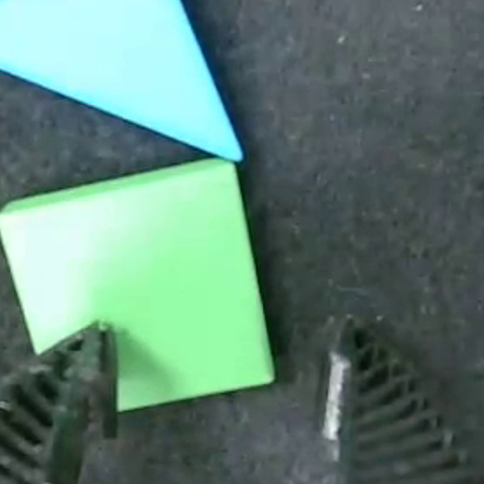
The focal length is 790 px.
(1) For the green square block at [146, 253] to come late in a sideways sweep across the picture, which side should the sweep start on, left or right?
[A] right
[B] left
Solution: A
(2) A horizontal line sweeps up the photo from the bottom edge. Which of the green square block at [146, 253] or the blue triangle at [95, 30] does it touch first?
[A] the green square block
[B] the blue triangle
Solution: A
